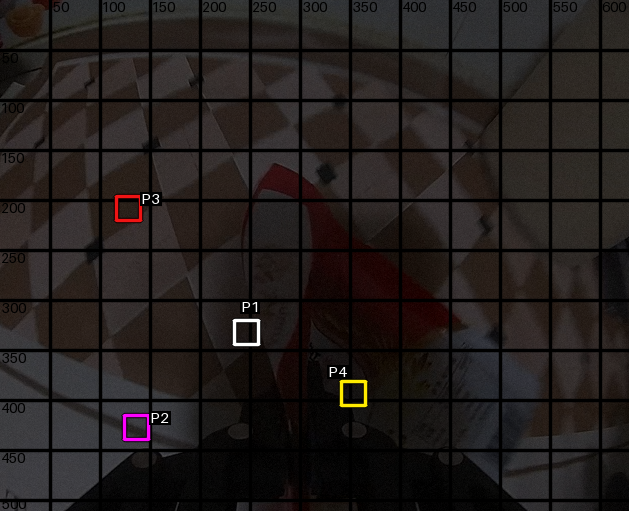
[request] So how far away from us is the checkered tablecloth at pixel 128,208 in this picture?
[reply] 182 millimeters
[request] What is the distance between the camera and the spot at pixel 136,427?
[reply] 126 millimeters
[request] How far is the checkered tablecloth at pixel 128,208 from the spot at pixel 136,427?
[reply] 139 millimeters
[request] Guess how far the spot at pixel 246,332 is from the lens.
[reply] 161 millimeters
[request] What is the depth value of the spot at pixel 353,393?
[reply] 145 millimeters
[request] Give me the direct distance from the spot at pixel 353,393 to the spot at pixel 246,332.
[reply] 65 millimeters
